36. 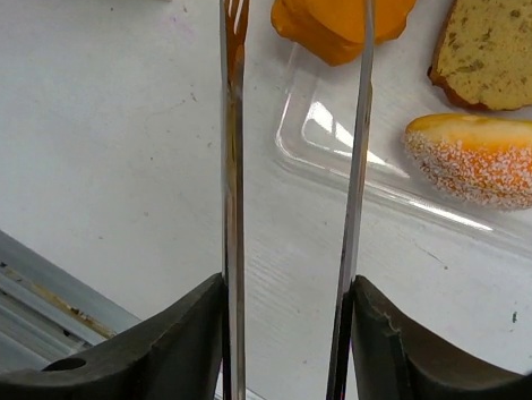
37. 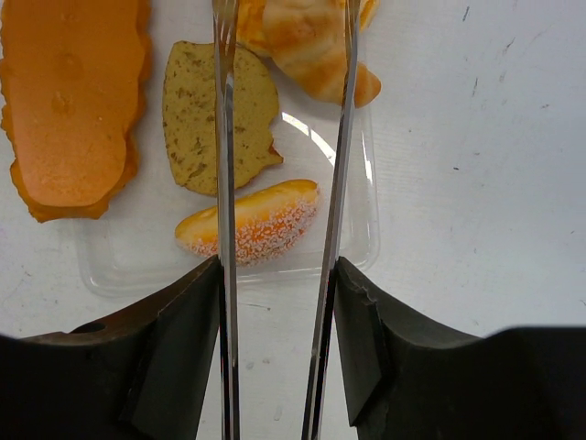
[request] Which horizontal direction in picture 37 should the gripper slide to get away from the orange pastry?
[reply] Right.
